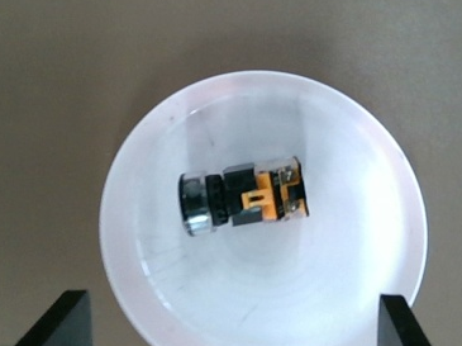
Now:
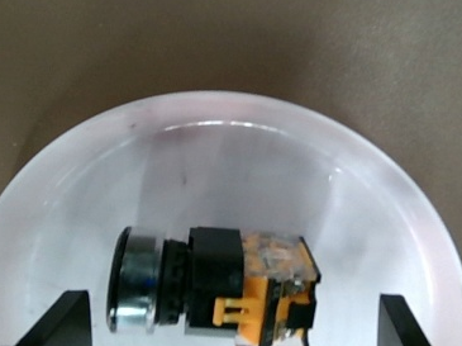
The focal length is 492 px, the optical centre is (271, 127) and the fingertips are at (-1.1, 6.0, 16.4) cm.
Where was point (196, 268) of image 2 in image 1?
[226, 180]
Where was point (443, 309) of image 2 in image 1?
[395, 173]
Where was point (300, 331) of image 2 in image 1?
[301, 203]
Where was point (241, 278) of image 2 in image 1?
[253, 177]
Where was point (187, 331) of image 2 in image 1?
[233, 221]
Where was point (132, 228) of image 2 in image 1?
[185, 174]
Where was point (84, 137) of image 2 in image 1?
[143, 133]
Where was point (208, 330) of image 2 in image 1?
[245, 219]
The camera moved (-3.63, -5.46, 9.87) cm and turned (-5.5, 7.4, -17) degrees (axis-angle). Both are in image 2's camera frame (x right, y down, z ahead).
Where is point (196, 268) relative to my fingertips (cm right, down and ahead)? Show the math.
Match in image 1: (226, 180)
Lens distortion: small
Without the rotation = (226, 180) rotated by (5.5, -7.4, 17) degrees = (155, 109)
Parallax in y = 109 - 268 = -159 px
Pixels from centre = 109 - 127 = -18 px
Depth = (focal length * move down - pixels from centre * move ahead) / parallax = (492 * (-5.46) - (-18) * 9.87) / (-159) = (-2686.32 - (-177.66)) / (-159) = -2508.66 / (-159) = 15.8 cm
Right of the camera = (x - centre x) * depth / focal length = (196 - 271) * 15.8 / 492 = -2.4 cm
Down from the camera = (y - centre y) * depth / focal length = (268 - 127) * 15.8 / 492 = 4.5 cm
From the fingertips = (right, down, depth) - fingertips = (-2.4, 4.5, 15.8) - (-1.1, 6.0, 16.4) = (-1.3, -1.5, -0.6) cm
If I closed now, would that point be between the fingertips? maybe
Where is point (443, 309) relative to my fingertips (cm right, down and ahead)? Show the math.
Match in image 1: (395, 173)
Lens distortion: small
Without the rotation = (395, 173) rotated by (5.5, -7.4, 17) degrees = (318, 150)
Parallax in y = 150 - 309 = -159 px
Pixels from centre = 150 - 127 = 23 px
Depth = (focal length * move down - pixels from centre * move ahead) / parallax = (492 * (-5.46) - 23 * 9.87) / (-159) = (-2686.32 - 227.01) / (-159) = -2913.33 / (-159) = 18.3 cm
Right of the camera = (x - centre x) * depth / focal length = (443 - 271) * 18.3 / 492 = 6.4 cm
Down from the camera = (y - centre y) * depth / focal length = (309 - 127) * 18.3 / 492 = 6.8 cm
From the fingertips = (right, down, depth) - fingertips = (6.4, 6.8, 18.3) - (-1.1, 6.0, 16.4) = (7.5, 0.8, 1.9) cm
If I closed now, would that point be between the fingertips? no
